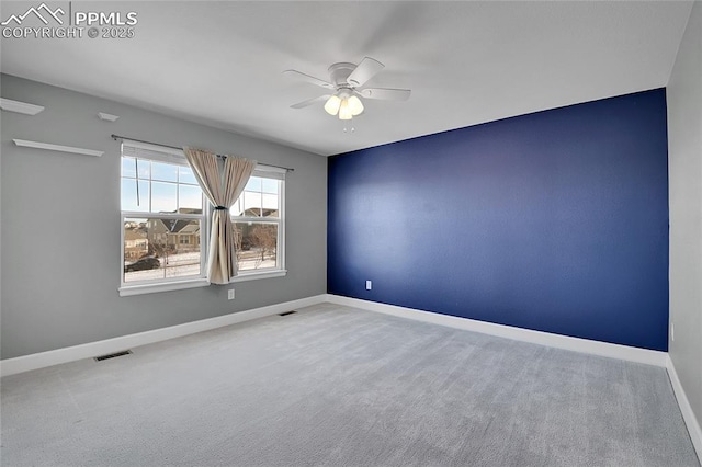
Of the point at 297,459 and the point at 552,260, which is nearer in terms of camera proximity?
the point at 297,459

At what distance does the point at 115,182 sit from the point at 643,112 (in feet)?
16.8

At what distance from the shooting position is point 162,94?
3.15 metres

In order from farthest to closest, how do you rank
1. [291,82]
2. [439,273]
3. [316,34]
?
1. [439,273]
2. [291,82]
3. [316,34]

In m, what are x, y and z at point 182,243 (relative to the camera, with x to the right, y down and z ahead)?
(-2.01, 0.12, 3.95)

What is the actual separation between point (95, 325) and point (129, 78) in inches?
91.4

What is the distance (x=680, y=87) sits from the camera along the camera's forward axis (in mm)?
2326

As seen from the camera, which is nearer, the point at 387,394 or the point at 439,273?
the point at 387,394

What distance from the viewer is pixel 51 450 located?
1.81m

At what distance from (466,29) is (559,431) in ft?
8.41

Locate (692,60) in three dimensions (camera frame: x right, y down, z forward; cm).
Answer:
(201, -101, 194)

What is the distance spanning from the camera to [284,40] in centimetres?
225

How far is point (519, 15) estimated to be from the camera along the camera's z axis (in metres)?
1.98

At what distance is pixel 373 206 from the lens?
201 inches

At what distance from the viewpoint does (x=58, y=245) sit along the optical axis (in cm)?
299

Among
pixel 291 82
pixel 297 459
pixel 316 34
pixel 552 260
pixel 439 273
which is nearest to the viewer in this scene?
pixel 297 459

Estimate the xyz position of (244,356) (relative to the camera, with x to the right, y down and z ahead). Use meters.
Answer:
(-1.02, 1.17, 3.14)

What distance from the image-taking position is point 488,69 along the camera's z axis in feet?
8.65

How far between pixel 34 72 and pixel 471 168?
4370 millimetres

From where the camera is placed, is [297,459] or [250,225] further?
[250,225]

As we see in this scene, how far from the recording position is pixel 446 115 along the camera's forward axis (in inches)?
146

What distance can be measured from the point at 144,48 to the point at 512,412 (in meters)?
3.59

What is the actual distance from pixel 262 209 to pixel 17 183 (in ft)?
8.35
